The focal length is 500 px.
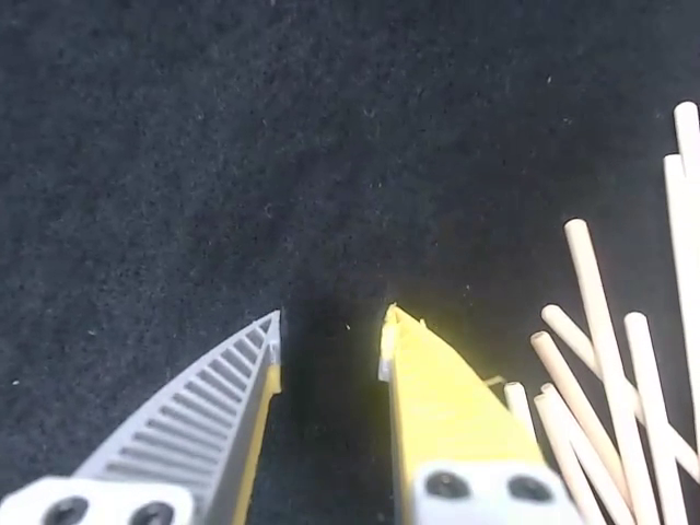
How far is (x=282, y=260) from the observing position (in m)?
0.138

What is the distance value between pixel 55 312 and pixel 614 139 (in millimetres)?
165

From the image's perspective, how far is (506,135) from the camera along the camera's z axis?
145mm

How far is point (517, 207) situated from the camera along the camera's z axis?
0.475 feet

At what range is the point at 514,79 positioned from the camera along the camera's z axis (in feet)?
0.478

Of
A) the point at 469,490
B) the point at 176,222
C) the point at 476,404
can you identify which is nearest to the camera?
the point at 469,490

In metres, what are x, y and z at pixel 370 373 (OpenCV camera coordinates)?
(0.009, 0.033, 0.140)

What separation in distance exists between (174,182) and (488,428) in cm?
9.9

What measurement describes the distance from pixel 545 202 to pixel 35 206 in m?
0.141

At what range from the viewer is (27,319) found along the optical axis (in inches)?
5.20

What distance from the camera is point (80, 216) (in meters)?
0.134

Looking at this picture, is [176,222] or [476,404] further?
[176,222]

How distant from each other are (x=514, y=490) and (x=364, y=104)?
104mm

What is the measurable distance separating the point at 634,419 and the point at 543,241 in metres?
0.058

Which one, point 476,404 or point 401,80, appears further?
point 401,80

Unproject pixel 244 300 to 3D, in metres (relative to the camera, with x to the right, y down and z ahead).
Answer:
(-0.026, 0.012, 0.137)

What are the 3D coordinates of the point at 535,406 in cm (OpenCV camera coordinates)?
(5.7, 4.3, 14.4)

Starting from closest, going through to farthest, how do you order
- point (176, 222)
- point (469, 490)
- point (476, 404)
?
point (469, 490) < point (476, 404) < point (176, 222)

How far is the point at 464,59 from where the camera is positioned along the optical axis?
0.474 ft

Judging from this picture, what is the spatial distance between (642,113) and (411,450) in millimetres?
127

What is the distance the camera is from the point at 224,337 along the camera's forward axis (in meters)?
0.136

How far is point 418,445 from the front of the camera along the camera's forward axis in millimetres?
85

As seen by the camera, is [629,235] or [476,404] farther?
[629,235]
